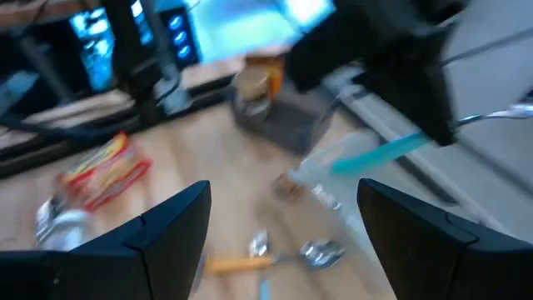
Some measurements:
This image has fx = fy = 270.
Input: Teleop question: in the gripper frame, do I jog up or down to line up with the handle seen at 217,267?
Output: down
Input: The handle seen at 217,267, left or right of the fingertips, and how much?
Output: 0.077 m to the left
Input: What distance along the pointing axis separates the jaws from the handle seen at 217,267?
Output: 0.198 m
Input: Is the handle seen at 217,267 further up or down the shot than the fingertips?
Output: down
